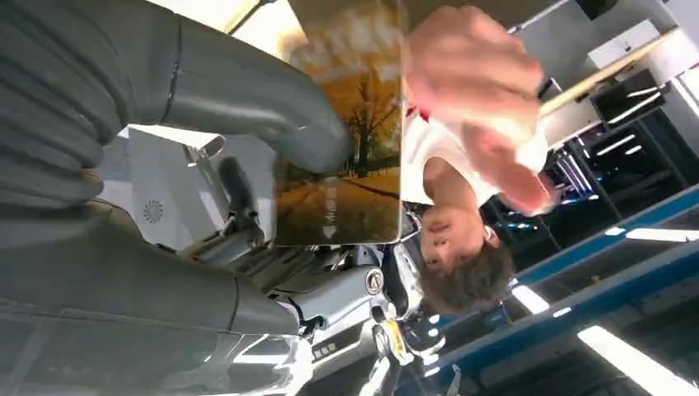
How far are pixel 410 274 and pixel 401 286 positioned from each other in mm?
88

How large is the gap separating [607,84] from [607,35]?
1.090 ft

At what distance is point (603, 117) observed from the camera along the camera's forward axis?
2.35 m

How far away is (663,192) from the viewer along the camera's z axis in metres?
4.79

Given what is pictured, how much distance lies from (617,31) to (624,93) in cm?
40.9

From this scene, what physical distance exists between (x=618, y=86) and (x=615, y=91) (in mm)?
34

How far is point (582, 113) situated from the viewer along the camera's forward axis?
238.3cm

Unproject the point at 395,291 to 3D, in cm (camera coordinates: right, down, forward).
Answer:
(23.6, 47.1, 184.9)

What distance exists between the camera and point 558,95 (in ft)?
7.07

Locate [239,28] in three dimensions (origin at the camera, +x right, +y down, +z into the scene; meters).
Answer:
(-0.139, -0.217, 0.447)

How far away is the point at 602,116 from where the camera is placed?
234.9 centimetres

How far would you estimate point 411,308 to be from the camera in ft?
6.10

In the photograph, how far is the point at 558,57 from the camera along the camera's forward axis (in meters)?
2.22

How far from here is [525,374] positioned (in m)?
3.24
